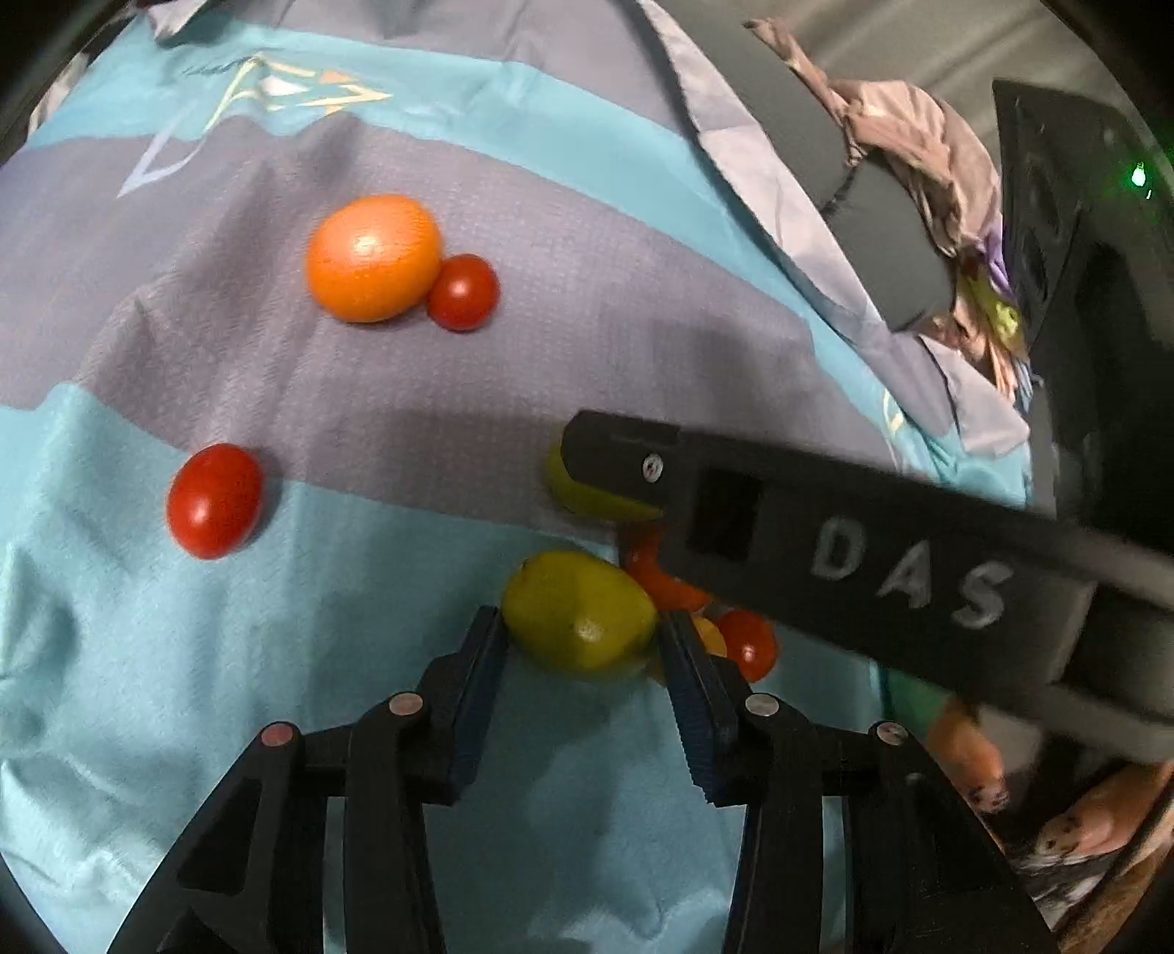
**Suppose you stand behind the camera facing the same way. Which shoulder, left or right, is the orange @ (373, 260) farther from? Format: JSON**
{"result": "right"}

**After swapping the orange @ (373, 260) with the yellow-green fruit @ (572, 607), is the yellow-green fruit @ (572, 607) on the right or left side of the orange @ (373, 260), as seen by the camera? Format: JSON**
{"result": "left"}

